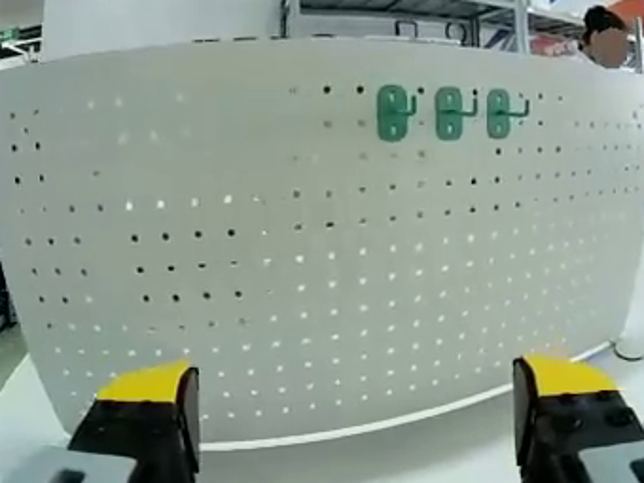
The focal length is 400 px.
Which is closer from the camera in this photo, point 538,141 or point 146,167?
point 146,167

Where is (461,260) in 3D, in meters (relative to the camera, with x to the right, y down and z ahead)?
(0.126, 0.020, 0.350)

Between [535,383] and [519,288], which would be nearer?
[535,383]

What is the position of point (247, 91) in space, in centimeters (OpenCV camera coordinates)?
(-5.5, -10.6, 27.1)

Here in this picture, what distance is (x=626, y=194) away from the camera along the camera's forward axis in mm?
380

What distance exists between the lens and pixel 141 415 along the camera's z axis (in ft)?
0.277

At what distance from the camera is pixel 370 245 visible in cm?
32.7

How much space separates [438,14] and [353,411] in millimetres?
2847

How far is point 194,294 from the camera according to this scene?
0.311 metres

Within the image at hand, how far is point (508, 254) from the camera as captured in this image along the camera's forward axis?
36.0 centimetres

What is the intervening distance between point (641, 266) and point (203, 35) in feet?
8.591

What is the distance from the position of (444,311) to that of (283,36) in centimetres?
246.7

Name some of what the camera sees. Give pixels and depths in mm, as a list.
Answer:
- white pegboard [302,247]: 316 mm

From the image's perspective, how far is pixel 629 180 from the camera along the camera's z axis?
1.232 ft

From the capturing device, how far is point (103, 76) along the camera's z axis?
246 mm

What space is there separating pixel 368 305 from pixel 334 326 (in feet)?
0.113

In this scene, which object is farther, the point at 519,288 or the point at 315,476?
the point at 519,288

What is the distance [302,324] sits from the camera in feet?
1.107
